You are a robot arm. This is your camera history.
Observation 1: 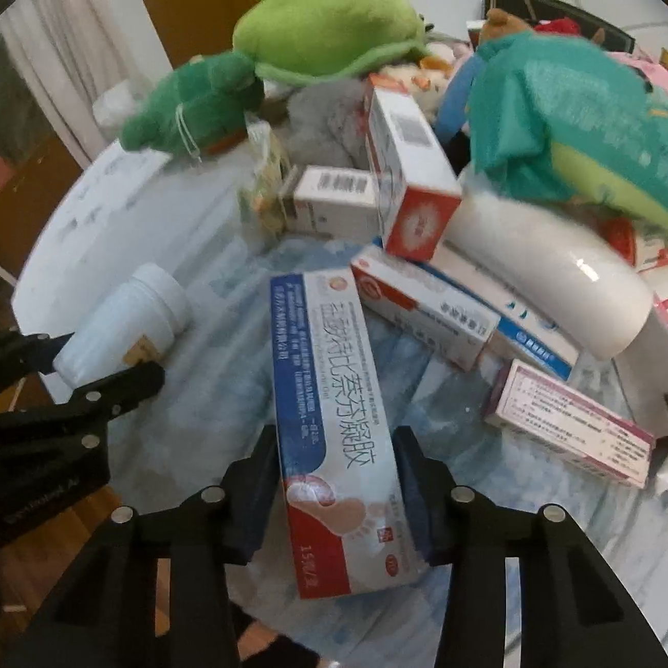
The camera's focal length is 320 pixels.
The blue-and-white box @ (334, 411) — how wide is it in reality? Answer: Something like 3.9cm.
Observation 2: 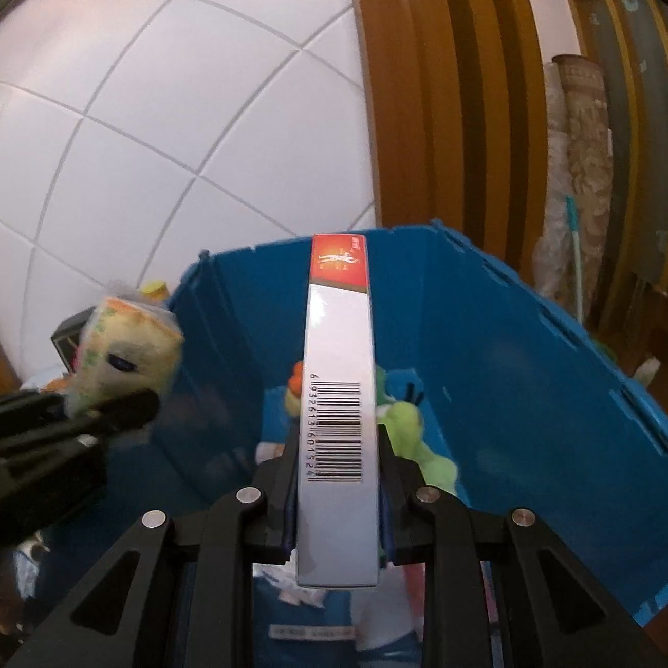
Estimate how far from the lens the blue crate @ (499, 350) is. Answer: I'd say 33.3cm.
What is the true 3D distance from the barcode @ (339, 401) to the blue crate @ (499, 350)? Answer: Estimated: 30.0cm.
